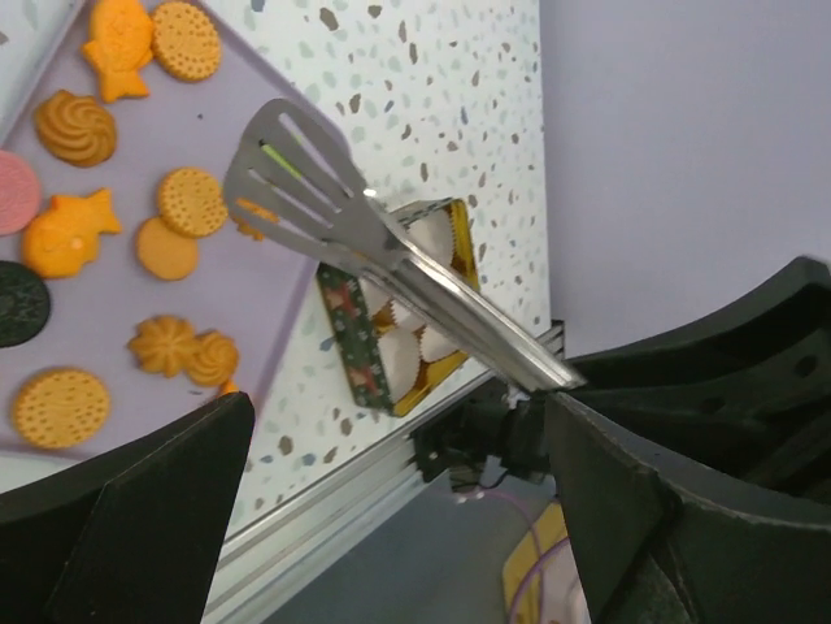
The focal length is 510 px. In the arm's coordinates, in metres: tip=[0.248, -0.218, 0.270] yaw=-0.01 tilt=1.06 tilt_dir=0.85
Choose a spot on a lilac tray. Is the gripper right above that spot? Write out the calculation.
Lilac tray: pixel (247, 289)
Going straight down, the gripper lands at: (92, 323)
Offset right in the image: about 0.109 m
Offset up in the image: about 0.016 m
Image right, in the arm's axes = (cos(yaw), sin(yaw)) = (cos(-0.01), sin(-0.01)) = (1.000, -0.010)
Image up, in the arm's axes = (-sin(yaw), cos(yaw)) = (0.010, 1.000)
Move = offset right * image right + offset up * image up = 0.109 * (1.000, -0.010) + 0.016 * (0.010, 1.000) = (0.109, 0.015) m
New position = tip + move = (0.248, -0.218) + (0.109, 0.015) = (0.357, -0.203) m
Distance to move = sqrt(0.109^2 + 0.015^2) = 0.110 m
Lined up (within 0.02 m)? 0.110 >= 0.02, so no
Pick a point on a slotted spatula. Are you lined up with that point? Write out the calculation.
Slotted spatula: pixel (290, 169)
Going straight down, the gripper lands at: (92, 323)
Offset right in the image: about 0.028 m
Offset up in the image: about 0.078 m
Image right, in the arm's axes = (cos(yaw), sin(yaw)) = (cos(-0.01), sin(-0.01)) = (1.000, -0.010)
Image up, in the arm's axes = (-sin(yaw), cos(yaw)) = (0.010, 1.000)
Move = offset right * image right + offset up * image up = 0.028 * (1.000, -0.010) + 0.078 * (0.010, 1.000) = (0.029, 0.078) m
New position = tip + move = (0.248, -0.218) + (0.029, 0.078) = (0.277, -0.140) m
Distance to move = sqrt(0.029^2 + 0.078^2) = 0.083 m
Lined up (within 0.02 m)? 0.083 >= 0.02, so no
